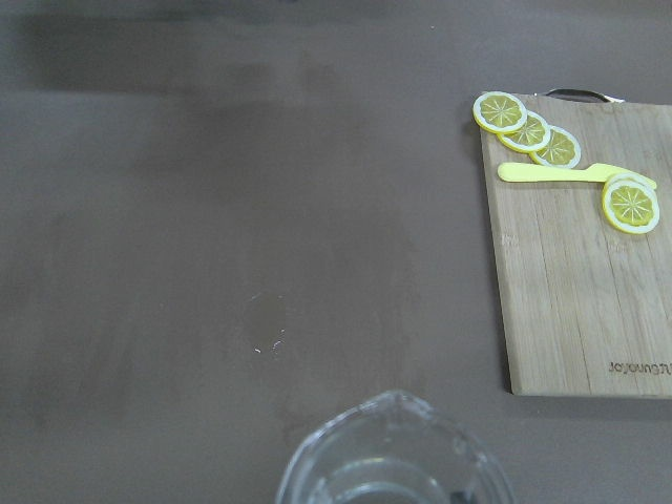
Q1. how much behind point (x=481, y=370) is point (x=113, y=122)
1) 4.7 cm
2) 3.1 cm
3) 7.0 cm
A1. 3)

Q2. how much behind point (x=448, y=353) is point (x=638, y=110)
1) 11.5 cm
2) 24.7 cm
A2. 1)

Q3. how much behind point (x=51, y=146) is point (x=463, y=76)
1) 8.7 cm
2) 12.5 cm
3) 6.1 cm
A3. 1)

Q4. Checking: how far is point (x=350, y=85) from my camera right now?
1) 55.3 cm
2) 119.0 cm
3) 81.1 cm
A4. 1)

